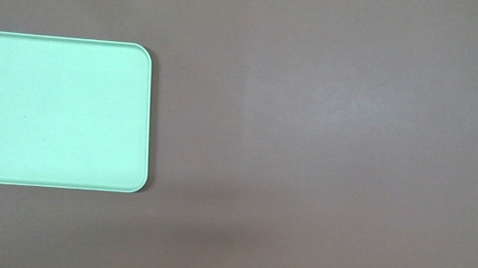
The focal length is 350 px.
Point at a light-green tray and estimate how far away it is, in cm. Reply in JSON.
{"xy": [76, 94], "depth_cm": 61.2}
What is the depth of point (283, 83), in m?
0.62
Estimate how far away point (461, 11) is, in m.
0.61
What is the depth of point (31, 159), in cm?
61.9
